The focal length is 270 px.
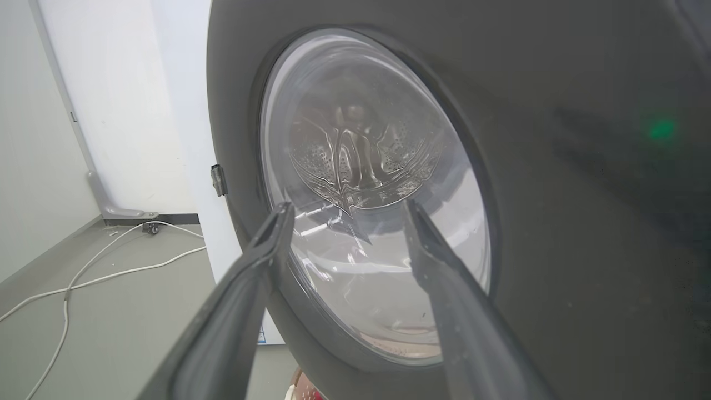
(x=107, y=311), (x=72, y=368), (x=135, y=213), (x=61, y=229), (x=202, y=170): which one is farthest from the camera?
(x=135, y=213)

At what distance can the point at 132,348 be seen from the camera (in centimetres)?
63.6

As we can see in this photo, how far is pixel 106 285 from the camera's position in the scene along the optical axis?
82.4cm

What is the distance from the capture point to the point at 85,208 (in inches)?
38.40

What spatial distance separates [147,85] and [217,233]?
2.377 ft

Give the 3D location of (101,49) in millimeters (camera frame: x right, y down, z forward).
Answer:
(-786, -446, 817)

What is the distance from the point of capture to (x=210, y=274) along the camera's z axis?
867 millimetres

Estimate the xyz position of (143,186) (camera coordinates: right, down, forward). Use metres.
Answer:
(-0.809, -0.021, 1.041)

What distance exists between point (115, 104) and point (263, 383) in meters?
0.989

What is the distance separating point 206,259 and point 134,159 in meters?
0.466

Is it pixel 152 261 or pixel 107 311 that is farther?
pixel 152 261

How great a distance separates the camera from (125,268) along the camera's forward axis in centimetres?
89.0

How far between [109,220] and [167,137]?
18.34 inches

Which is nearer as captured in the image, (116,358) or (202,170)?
(202,170)

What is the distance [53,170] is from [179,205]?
1.273 ft

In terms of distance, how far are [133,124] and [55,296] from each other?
584mm

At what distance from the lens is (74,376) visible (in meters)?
0.566

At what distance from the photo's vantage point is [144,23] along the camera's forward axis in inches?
30.85

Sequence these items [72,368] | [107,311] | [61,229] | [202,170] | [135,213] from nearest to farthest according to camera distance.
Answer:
[202,170] < [72,368] < [107,311] < [61,229] < [135,213]

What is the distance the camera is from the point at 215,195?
1.465 ft

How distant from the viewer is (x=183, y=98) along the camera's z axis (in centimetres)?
38.6

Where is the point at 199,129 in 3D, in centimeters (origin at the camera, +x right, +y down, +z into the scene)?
(-22.8, -9.2, 40.4)

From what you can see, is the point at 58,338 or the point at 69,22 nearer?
the point at 58,338
